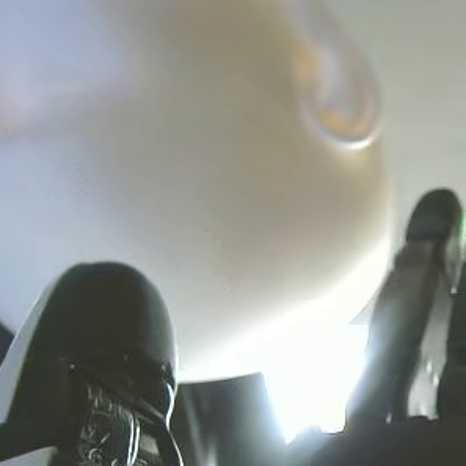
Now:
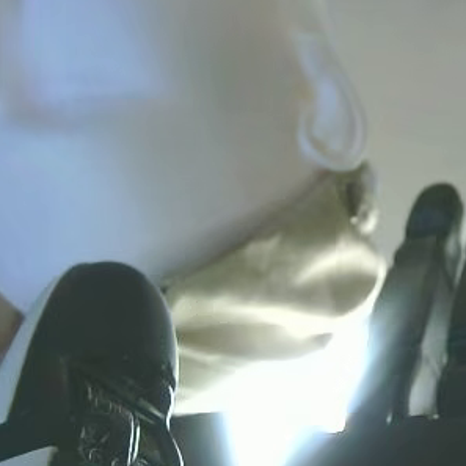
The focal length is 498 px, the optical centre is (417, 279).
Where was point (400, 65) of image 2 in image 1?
[416, 45]
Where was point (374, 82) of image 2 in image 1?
[390, 68]
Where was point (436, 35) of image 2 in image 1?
[450, 7]
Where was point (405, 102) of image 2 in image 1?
[426, 84]
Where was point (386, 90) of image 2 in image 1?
[405, 74]
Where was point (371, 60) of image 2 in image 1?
[384, 46]
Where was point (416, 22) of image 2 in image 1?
out of view
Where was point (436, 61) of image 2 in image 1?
[454, 36]
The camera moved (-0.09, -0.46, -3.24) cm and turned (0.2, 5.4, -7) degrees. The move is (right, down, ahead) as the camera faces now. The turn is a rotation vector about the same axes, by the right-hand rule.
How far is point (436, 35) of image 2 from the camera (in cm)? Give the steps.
Match in image 1: (450, 7)
Lens distortion: too large to triangulate
Depth ≈ 50.3 cm
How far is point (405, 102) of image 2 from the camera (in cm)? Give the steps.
Match in image 1: (426, 84)
Lens distortion: small
Corrected for the turn = (426, 84) rotated by (-0.2, -5.4, 7) degrees = (403, 86)
Shift in y = 86 − 102 = -16 px
Pixels from centre = 86 − 279 = -193 px
Depth = (focal length × move down − pixels from centre × move ahead) / shift = (498 × (-0.46) − (-193) × (-3.24)) / (-16) = (-229.08 − 625.32) / (-16) = -854.4 / (-16) = 53.4 cm
